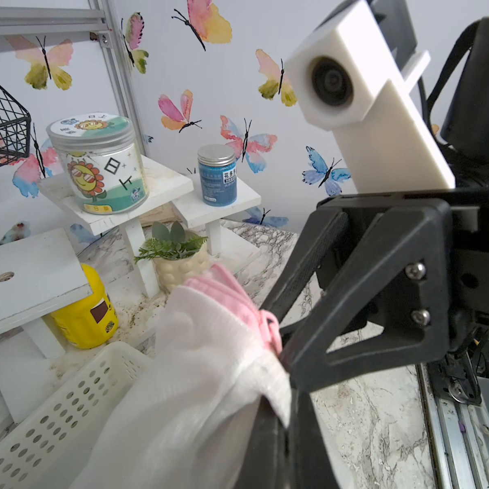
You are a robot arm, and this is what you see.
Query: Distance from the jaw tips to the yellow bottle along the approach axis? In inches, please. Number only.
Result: 9.9
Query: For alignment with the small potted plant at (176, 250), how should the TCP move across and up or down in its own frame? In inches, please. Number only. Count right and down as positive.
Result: -7.3, 5.2
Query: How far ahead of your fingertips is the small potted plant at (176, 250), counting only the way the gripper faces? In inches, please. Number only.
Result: 14.4
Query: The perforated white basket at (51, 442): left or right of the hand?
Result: left
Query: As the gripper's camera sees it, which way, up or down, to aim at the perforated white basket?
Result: down
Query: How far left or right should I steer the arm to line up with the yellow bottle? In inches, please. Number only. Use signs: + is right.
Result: -11.2
